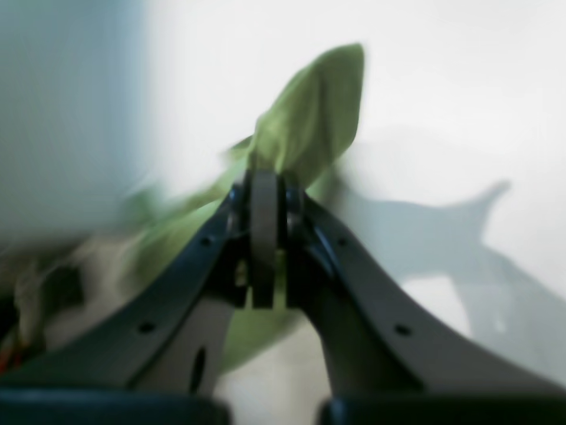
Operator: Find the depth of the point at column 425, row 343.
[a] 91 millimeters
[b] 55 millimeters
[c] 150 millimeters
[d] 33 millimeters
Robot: [b]
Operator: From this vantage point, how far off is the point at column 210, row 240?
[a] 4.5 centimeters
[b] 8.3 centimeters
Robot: [b]
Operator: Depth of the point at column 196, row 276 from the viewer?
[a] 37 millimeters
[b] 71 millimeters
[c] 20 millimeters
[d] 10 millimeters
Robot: [b]
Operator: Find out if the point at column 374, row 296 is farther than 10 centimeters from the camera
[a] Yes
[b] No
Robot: [b]
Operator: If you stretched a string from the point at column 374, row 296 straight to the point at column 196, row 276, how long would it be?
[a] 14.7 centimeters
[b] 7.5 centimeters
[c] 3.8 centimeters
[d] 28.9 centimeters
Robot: [c]
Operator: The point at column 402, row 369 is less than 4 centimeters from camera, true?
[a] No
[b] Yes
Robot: [a]
